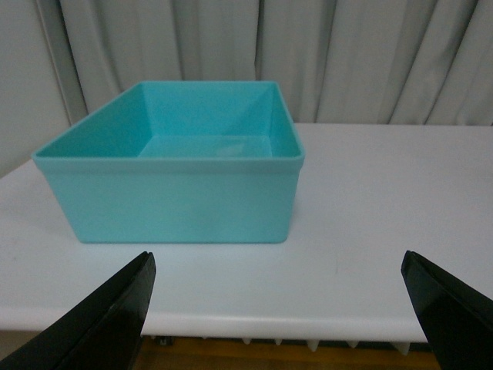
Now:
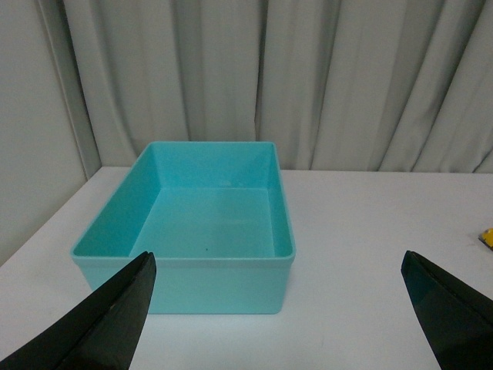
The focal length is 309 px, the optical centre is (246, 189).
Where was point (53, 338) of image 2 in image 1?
on the gripper
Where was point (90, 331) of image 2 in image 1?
on the gripper
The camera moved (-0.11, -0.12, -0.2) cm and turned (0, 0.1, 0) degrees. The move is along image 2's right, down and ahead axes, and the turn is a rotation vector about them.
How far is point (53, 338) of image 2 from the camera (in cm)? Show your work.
In image 1: it moves with the camera, so can't triangulate
Estimated depth ≈ 6.3 cm
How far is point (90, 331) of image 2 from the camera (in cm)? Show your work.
In image 1: it moves with the camera, so can't triangulate
Estimated depth ≈ 6.6 cm
